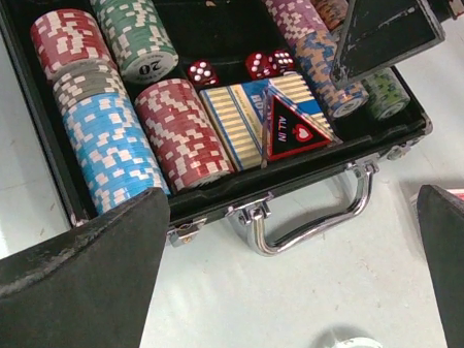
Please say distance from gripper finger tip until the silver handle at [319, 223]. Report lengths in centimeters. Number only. 18
